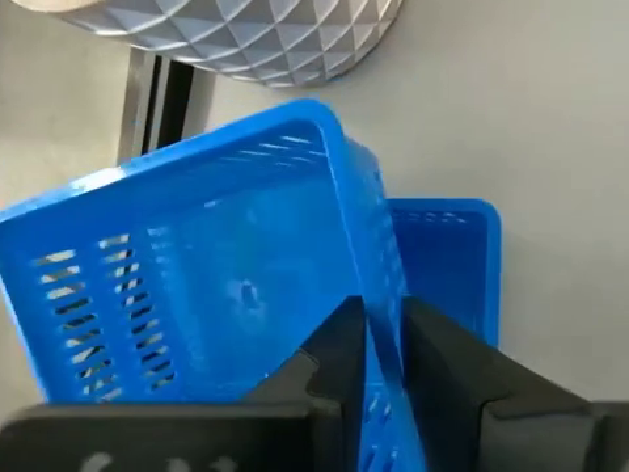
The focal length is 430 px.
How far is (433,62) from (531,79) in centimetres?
5.3

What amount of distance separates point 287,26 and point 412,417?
15.2cm

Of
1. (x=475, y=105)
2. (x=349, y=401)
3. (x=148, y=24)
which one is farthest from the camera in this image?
(x=475, y=105)

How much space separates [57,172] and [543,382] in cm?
46.8

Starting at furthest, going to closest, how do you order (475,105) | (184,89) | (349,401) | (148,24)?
(184,89), (475,105), (148,24), (349,401)

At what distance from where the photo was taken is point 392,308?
98 mm

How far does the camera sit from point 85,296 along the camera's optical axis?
0.181 metres

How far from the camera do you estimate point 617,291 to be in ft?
0.623

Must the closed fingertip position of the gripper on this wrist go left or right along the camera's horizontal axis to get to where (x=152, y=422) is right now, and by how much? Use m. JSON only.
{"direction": "left", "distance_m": 0.031}

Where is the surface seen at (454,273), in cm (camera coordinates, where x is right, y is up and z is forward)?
(7.4, -2.0, 22.0)

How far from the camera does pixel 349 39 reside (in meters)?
0.205

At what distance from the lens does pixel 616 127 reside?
7.39 inches

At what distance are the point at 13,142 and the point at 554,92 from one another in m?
0.508

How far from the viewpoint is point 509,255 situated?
0.214 meters

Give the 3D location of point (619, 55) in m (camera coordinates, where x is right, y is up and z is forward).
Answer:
(0.141, 0.084, 0.186)

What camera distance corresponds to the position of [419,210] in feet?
0.684

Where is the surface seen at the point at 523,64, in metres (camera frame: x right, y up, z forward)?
(0.106, 0.087, 0.207)

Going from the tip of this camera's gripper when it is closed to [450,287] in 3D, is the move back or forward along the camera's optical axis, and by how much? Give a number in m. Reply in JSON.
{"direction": "forward", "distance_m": 0.113}

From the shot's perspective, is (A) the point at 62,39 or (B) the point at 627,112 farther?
(A) the point at 62,39

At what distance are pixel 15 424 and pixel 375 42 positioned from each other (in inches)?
9.05

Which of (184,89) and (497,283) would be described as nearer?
(497,283)

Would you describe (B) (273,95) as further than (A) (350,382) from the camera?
Yes

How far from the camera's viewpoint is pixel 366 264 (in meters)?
0.092

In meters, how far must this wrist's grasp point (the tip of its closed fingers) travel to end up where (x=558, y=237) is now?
0.141

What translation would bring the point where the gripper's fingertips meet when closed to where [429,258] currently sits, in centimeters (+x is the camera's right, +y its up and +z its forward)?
(4.4, 0.8, 11.8)

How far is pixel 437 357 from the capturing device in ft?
0.242

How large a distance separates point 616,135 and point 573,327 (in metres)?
0.094
